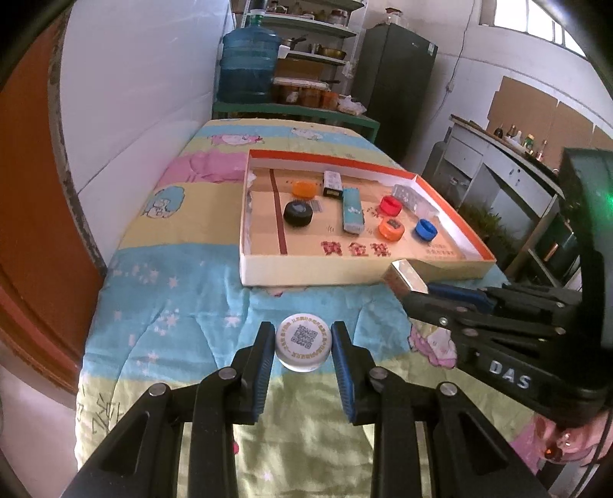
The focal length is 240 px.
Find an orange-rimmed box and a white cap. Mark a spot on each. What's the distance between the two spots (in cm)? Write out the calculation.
Orange-rimmed box: at (269, 175), depth ≈ 31.8 cm
White cap: at (303, 344), depth ≈ 11.2 cm
Gap across the image ≈ 17.7 cm
Depth gap = 31.8 - 11.2 = 20.6 cm
Distance = sqrt(gap across the image^2 + depth gap^2) = sqrt(17.7^2 + 20.6^2) = 27.2 cm
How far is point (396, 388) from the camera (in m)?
0.066
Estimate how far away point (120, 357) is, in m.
0.114
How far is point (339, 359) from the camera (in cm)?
9.0
